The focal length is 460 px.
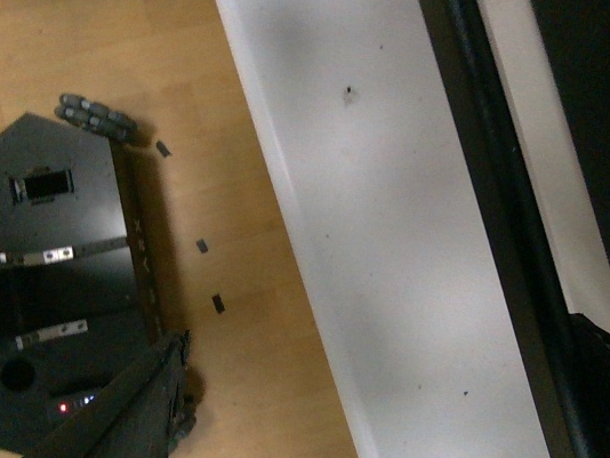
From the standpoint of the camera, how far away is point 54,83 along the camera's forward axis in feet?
3.422

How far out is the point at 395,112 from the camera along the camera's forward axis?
26.0cm

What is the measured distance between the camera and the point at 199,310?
1.021 m

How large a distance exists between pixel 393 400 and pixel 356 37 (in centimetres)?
20.8

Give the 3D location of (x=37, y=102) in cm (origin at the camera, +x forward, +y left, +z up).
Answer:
(103.8, 60.6, 28.7)

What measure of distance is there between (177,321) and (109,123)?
44.2 centimetres

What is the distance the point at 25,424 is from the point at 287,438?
51.4 centimetres

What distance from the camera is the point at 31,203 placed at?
0.842 metres

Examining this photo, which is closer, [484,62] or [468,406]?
[484,62]

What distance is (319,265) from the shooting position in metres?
0.254

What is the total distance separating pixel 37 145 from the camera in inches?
33.78

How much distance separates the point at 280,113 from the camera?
0.259 meters

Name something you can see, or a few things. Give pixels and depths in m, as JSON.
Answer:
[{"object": "wooden floor", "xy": [261, 329], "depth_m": 1.027}, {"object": "handle", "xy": [488, 179], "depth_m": 0.090}, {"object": "white table", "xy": [385, 203], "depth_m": 0.257}]

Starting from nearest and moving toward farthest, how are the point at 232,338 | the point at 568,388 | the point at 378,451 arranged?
the point at 568,388
the point at 378,451
the point at 232,338

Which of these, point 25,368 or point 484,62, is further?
point 25,368

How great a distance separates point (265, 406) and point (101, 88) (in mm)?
811

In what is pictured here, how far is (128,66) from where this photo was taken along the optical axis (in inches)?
41.37

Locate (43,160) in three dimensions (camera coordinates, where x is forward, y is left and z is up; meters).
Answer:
(0.853, 0.485, 0.128)
